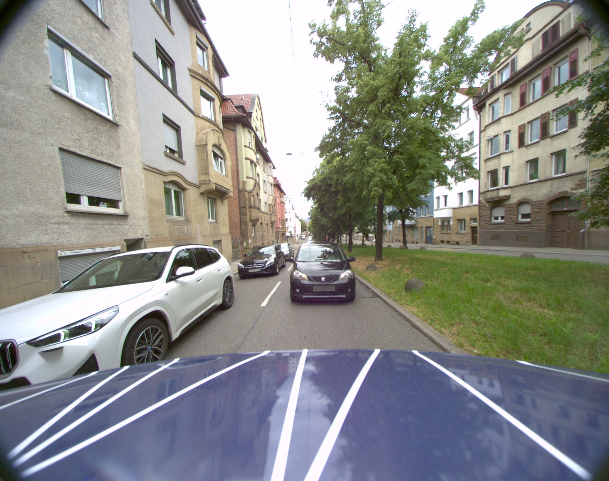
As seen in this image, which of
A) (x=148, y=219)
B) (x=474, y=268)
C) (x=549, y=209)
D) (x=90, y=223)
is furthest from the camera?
(x=549, y=209)

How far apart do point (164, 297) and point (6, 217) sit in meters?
4.98

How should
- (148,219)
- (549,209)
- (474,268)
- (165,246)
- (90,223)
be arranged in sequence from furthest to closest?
(549,209), (165,246), (148,219), (474,268), (90,223)

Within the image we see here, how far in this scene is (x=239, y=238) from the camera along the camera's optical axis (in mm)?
22595

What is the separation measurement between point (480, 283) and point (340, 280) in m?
3.76

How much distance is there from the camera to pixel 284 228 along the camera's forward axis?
49.6m

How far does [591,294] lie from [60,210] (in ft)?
40.1

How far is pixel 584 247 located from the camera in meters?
14.3

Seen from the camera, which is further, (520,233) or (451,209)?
(451,209)

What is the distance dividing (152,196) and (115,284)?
6.55 meters

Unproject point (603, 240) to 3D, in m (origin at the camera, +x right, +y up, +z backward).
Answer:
(18.60, 0.14, -13.36)

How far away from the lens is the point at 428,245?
32656 millimetres

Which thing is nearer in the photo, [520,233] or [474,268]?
[474,268]

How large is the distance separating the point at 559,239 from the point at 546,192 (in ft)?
12.2

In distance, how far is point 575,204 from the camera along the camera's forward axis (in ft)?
17.6

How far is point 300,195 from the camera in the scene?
54.4 ft

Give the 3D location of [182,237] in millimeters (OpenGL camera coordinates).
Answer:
(-6403, 284, -11087)

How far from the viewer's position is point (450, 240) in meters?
28.3

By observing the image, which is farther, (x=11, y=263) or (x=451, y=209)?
(x=451, y=209)

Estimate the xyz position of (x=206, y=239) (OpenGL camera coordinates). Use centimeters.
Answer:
(-622, 23, -1344)

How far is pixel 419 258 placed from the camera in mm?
12181

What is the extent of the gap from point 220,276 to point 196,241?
8383 millimetres

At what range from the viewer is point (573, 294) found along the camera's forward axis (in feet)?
13.8
